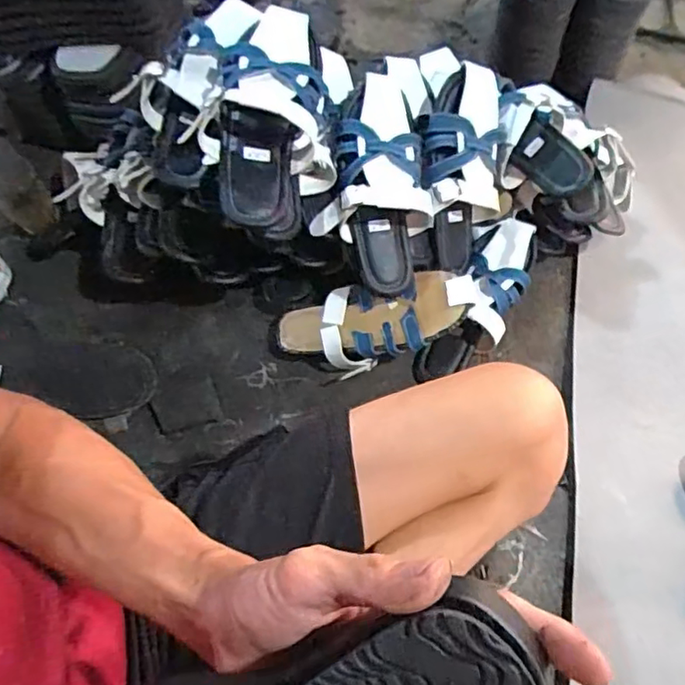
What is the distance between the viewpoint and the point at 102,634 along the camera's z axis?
0.409 meters

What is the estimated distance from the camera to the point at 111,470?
14.54 inches

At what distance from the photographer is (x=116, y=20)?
76.0 centimetres

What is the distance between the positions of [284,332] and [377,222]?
0.174 meters

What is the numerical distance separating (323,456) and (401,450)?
0.214 feet

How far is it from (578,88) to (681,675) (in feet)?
2.590

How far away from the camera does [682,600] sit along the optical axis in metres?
0.562

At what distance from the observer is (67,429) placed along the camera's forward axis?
1.321ft

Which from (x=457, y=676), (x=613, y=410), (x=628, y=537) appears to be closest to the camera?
(x=457, y=676)

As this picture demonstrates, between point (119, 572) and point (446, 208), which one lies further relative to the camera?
point (446, 208)

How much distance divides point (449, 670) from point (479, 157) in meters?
0.589

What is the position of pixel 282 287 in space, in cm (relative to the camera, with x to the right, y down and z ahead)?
(-7.2, -6.8, 77.8)

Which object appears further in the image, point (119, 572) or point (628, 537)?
point (628, 537)

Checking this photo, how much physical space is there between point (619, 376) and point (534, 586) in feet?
0.928

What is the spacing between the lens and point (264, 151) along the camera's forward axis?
1.942 feet

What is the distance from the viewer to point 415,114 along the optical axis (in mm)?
710

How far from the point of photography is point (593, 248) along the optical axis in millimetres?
776

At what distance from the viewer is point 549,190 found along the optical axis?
68.8cm

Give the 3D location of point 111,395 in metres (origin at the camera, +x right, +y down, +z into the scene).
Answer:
(-0.268, 0.065, 0.736)

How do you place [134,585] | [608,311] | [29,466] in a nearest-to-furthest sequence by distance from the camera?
[134,585] → [29,466] → [608,311]

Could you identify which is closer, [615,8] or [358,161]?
[358,161]

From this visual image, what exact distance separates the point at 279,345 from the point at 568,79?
1.928ft

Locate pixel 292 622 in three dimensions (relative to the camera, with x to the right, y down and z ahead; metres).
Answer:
(-0.019, 0.115, 0.239)
